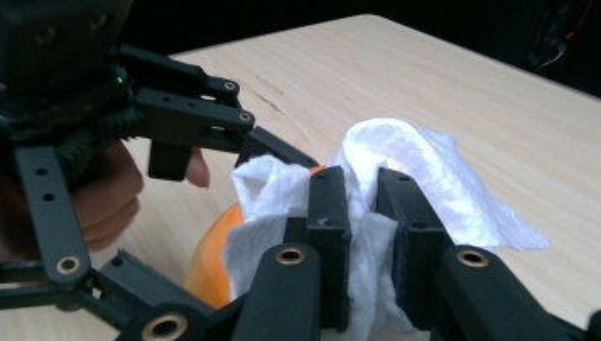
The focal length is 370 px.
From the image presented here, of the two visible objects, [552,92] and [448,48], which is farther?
[448,48]

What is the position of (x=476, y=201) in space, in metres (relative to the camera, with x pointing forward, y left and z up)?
(0.102, -0.050, -0.009)

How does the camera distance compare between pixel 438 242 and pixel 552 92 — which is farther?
pixel 552 92

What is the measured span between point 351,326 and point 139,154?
0.308 m

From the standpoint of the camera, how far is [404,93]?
0.433m

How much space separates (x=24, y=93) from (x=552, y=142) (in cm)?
41.9

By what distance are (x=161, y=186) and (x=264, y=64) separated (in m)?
0.250

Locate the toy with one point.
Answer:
(210, 245)

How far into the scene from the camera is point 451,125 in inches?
14.94

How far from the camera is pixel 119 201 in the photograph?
0.556 feet

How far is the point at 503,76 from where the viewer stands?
47.7 centimetres

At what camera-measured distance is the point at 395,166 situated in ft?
0.368

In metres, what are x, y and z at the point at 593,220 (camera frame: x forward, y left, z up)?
(0.275, -0.232, -0.039)

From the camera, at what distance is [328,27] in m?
0.611

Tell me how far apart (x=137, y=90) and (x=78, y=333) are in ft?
0.471

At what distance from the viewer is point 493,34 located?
4.932 feet

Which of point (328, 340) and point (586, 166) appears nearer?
point (328, 340)

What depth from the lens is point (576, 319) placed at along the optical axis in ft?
0.697
